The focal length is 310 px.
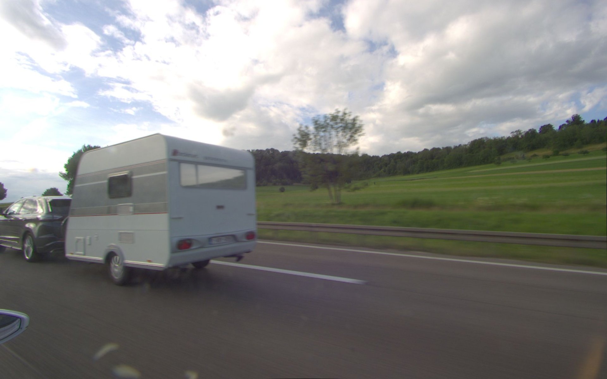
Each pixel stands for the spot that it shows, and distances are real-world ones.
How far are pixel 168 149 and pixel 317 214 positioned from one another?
1548 centimetres

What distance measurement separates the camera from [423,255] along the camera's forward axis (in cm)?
907

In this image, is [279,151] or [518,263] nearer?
[279,151]

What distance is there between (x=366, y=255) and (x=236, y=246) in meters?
5.64

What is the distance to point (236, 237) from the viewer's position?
4457 mm

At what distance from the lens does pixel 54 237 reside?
7.13 m

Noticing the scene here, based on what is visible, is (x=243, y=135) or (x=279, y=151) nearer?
(x=243, y=135)

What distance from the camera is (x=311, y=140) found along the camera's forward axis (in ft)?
101

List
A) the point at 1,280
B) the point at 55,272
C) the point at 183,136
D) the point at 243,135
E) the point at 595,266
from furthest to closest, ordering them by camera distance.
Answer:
the point at 595,266
the point at 55,272
the point at 1,280
the point at 243,135
the point at 183,136

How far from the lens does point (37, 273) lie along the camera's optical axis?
647cm

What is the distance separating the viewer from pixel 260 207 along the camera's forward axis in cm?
500

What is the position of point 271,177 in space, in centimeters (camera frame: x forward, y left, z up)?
(557, 57, 31)

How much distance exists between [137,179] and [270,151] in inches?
89.0

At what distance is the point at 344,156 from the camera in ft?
98.3

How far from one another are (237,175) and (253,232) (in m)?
0.90

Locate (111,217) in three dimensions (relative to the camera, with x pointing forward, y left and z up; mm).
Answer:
(5619, 3479, -387)

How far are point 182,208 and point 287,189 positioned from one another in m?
1.88

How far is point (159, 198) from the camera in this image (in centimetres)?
484

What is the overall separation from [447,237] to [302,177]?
2073 centimetres

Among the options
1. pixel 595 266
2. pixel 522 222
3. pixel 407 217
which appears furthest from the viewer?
pixel 407 217

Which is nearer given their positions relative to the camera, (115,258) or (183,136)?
(183,136)

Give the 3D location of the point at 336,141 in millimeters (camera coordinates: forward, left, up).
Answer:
(32181, -3377, 5355)

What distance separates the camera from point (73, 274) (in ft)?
21.0
